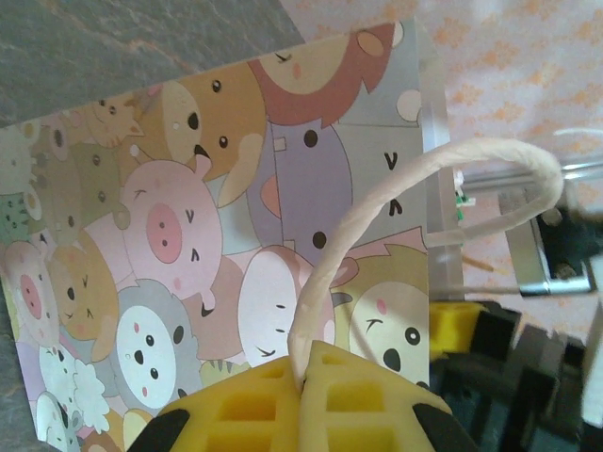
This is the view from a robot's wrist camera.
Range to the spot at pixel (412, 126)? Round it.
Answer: Close to 11 centimetres.
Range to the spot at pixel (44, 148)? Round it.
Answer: Close to 21 centimetres.
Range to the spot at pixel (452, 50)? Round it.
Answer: Close to 61 centimetres.
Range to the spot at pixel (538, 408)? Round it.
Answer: Close to 11 centimetres.
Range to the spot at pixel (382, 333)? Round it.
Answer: Close to 12 centimetres.
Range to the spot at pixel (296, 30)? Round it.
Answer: Close to 62 centimetres.
